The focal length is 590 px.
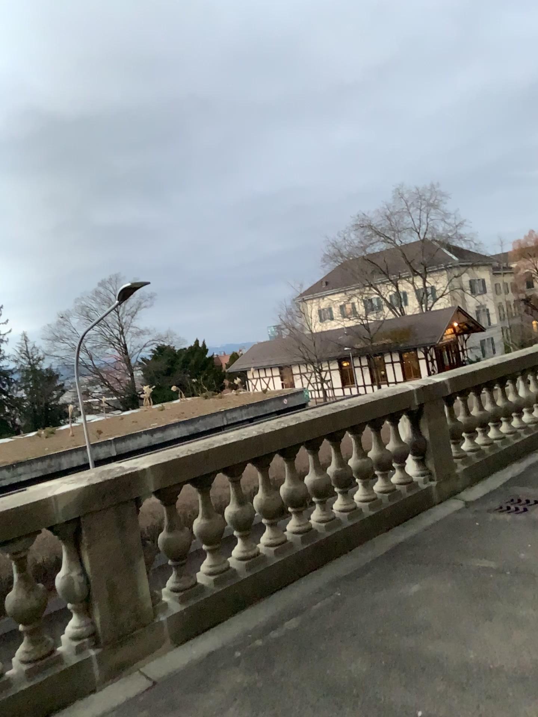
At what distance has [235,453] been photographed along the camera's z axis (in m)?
3.94

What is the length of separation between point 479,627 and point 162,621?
1.73 meters

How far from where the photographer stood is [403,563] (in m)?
4.03

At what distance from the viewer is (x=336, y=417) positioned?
4633 millimetres

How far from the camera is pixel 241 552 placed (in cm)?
399

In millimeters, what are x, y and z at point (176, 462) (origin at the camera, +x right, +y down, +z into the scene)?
(-563, 689, 3668)

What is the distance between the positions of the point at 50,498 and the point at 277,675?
1449mm

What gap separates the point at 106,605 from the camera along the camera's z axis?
3.23m

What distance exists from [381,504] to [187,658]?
7.04 feet

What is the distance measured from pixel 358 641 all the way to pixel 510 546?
1435 millimetres

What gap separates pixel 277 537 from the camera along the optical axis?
418 centimetres

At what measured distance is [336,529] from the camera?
14.6 ft

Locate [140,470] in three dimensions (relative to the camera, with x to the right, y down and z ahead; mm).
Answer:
(-740, 695, 3441)

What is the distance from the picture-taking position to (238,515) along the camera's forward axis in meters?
4.02

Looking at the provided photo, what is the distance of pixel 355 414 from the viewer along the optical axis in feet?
15.7

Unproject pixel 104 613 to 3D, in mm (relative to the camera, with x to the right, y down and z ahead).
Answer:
(-889, 1424, 3215)
